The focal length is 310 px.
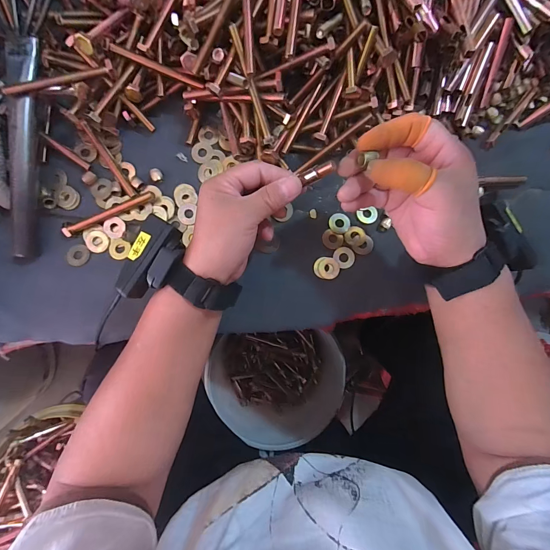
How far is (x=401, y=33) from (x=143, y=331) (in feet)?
1.26

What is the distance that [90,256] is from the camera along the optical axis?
347 mm

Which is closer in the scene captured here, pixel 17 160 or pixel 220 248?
pixel 220 248

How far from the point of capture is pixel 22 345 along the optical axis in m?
0.37

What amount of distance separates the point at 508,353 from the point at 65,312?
0.43 metres

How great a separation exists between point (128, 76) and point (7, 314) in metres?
0.28

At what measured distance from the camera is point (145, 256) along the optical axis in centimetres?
25.2

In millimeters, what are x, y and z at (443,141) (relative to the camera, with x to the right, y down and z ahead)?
(125, -98, 228)

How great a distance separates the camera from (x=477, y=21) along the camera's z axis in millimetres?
332

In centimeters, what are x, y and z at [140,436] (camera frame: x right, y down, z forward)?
(-11.4, 13.8, 26.2)

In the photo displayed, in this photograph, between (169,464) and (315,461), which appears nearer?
(169,464)

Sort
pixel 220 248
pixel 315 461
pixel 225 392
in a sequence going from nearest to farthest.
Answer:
pixel 220 248
pixel 315 461
pixel 225 392

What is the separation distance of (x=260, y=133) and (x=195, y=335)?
0.22m

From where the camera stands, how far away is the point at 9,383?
26.00 inches

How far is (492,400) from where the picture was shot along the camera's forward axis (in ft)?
0.86

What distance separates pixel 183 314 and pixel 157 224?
0.08 meters

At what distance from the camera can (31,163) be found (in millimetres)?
326

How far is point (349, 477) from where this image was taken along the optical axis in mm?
304

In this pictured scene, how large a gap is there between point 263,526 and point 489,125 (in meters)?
0.50

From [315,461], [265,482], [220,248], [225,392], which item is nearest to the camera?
[220,248]

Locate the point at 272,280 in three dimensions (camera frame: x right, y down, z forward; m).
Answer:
(-0.003, 0.007, 0.344)

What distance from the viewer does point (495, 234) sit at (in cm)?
24.9

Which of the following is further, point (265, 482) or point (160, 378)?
point (265, 482)
